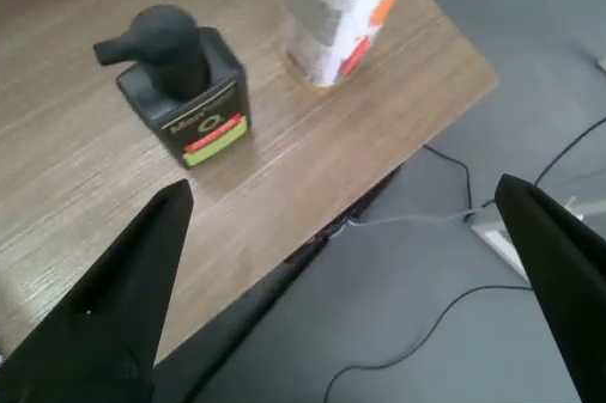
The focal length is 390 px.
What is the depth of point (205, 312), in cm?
29.1
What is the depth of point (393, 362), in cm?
107.9
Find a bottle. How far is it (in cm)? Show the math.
Pixel: (183, 84)
Opposite edges: (137, 112), (228, 47)
Size in the image = √((228 − 137)² + (112 − 47)²) = 112 px
Real size ≈ 6.2 cm
Distance from the camera = focal length × real size / size in the image = 390 × 6.2 / 112 = 21.6 cm
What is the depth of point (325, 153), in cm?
32.3
